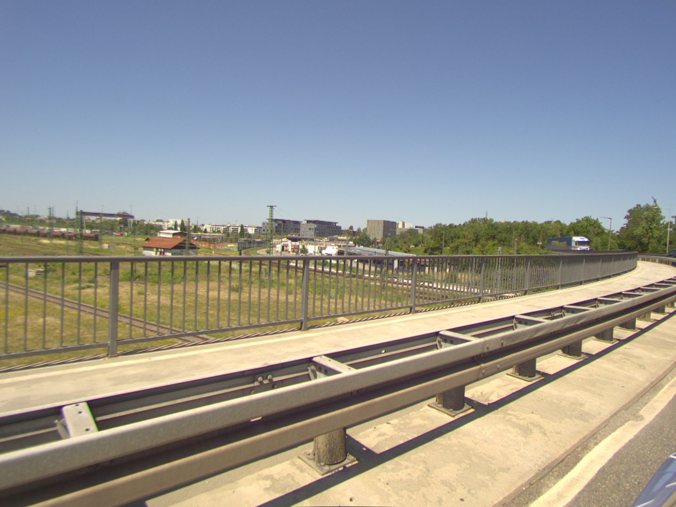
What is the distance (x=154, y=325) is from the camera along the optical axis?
141 ft

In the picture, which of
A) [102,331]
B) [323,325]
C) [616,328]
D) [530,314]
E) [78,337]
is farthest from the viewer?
[323,325]

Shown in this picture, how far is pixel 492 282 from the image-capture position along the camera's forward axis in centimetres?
906

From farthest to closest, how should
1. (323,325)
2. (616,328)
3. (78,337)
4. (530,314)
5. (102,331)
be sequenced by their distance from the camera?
(323,325) → (102,331) → (78,337) → (530,314) → (616,328)

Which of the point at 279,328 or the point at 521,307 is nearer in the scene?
the point at 521,307

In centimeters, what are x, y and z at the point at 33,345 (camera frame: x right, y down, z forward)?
(-2355, 683, 3299)

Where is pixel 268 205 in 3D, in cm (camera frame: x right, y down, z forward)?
(-1252, -838, 7608)

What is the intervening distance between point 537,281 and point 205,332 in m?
34.7

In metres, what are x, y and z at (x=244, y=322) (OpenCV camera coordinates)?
(-9.63, 6.78, 43.50)

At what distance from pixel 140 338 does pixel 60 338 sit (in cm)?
625

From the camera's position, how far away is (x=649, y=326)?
23.3 ft

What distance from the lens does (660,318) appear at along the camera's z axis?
781cm

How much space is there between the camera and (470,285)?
28.1 ft

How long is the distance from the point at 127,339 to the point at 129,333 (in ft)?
7.86

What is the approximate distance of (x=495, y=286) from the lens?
9.08 meters

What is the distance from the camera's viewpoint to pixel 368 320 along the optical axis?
4786 cm

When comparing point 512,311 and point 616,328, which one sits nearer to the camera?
point 616,328

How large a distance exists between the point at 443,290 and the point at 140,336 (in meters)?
35.2

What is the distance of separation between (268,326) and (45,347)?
1808 cm

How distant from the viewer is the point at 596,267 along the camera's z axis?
14.8 meters

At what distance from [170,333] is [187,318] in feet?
15.6

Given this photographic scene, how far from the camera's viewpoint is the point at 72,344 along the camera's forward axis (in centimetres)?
3354

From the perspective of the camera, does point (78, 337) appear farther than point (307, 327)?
No
